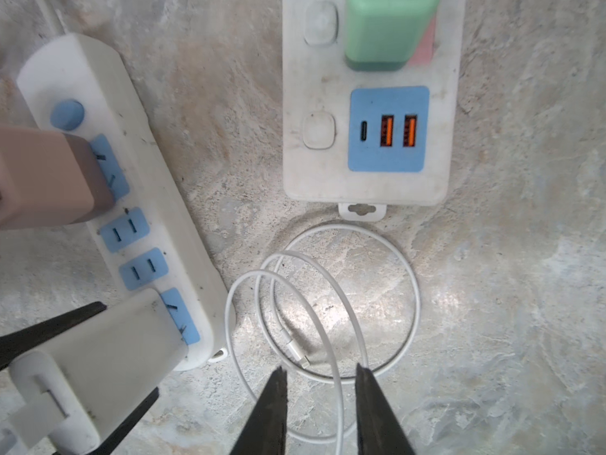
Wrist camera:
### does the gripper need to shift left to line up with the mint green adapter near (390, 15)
no

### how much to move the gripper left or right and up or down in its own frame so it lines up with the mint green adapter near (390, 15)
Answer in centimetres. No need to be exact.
Move 2 cm right and 10 cm up.

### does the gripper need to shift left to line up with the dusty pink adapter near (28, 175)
yes

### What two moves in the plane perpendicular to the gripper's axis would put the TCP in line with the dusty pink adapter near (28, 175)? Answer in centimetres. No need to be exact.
Move 14 cm left and 5 cm up.

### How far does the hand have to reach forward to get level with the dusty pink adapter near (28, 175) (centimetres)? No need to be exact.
It's 6 cm.

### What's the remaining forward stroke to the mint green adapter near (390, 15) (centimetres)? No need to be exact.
About 3 cm along the axis.

